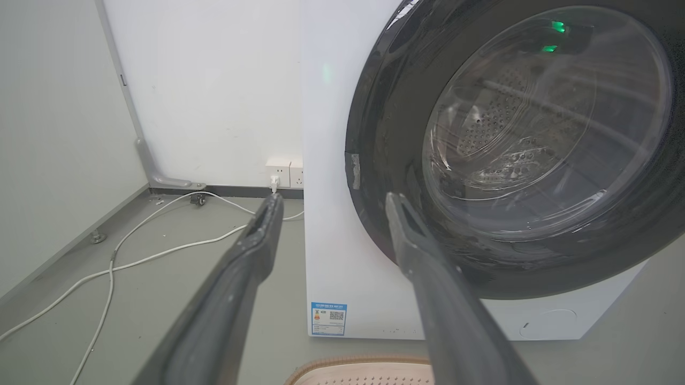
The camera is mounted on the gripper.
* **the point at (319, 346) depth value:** 0.572 metres.
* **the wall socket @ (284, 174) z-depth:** 1.053 metres.
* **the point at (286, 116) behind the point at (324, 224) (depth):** 0.557 metres.
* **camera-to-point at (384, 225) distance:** 0.356 metres.
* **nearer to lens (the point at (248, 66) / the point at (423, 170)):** The point at (423, 170).
